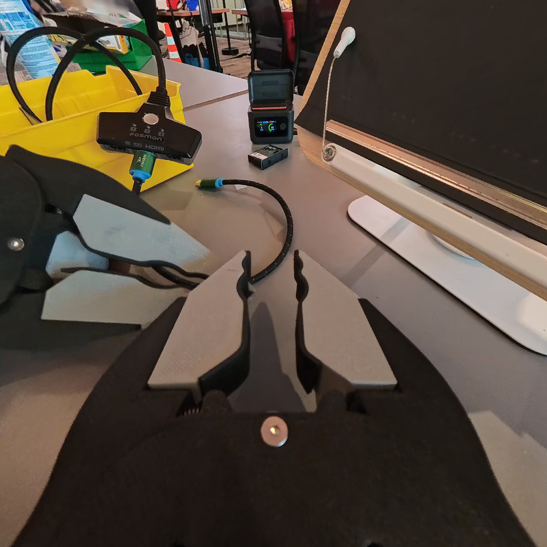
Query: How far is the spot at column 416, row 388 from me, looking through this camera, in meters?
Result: The spot at column 416, row 388 lies at roughly 0.062 m from the camera.
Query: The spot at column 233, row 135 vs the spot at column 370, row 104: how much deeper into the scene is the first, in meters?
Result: From the viewpoint, the spot at column 233, row 135 is farther than the spot at column 370, row 104 by approximately 0.266 m.
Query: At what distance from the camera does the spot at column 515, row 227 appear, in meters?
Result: The image puts the spot at column 515, row 227 at a depth of 0.120 m.
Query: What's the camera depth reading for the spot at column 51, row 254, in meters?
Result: The camera is separated from the spot at column 51, row 254 by 0.118 m.
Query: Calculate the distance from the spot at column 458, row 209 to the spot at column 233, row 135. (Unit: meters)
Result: The distance separating the spot at column 458, row 209 and the spot at column 233, row 135 is roughly 0.419 m.
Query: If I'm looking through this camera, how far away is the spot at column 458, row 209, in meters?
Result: From the lens, the spot at column 458, row 209 is about 0.137 m away.
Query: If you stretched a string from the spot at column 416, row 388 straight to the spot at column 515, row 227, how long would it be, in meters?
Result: As the crow flies, the spot at column 416, row 388 to the spot at column 515, row 227 is 0.119 m.
